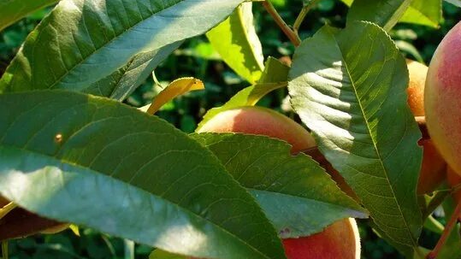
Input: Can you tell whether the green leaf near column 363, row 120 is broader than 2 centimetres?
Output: Yes.
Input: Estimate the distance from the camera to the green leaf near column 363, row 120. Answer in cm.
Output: 45.9 centimetres.
